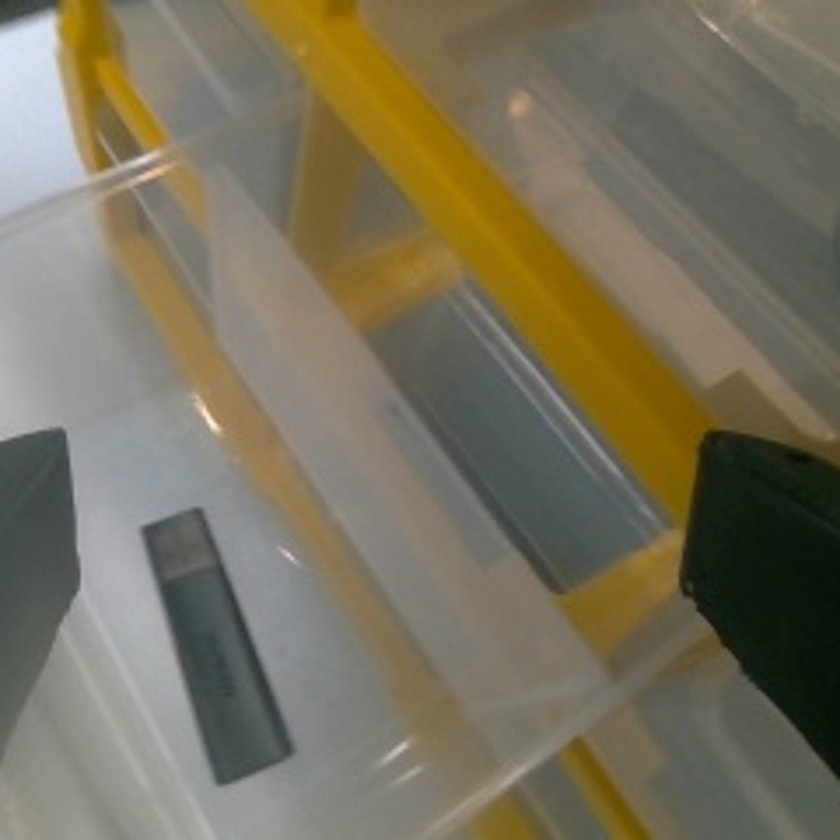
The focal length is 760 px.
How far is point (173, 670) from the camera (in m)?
0.287
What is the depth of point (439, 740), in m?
0.281
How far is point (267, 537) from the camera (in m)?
0.313
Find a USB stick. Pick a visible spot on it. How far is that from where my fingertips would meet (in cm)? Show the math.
Where the fingertips would meet: pixel (370, 463), depth: about 11.2 cm
USB stick: pixel (218, 642), depth: about 17.6 cm
Forward = object depth - fingertip depth = 17.6 - 11.2 = 6.4 cm
Right of the fingertips: about -3.0 cm
Down from the fingertips: about 4.5 cm
Total distance = sqrt(forward^2 + right^2 + down^2) = sqrt(6.4^2 + (-3.0)^2 + 4.5^2) = 8.4 cm
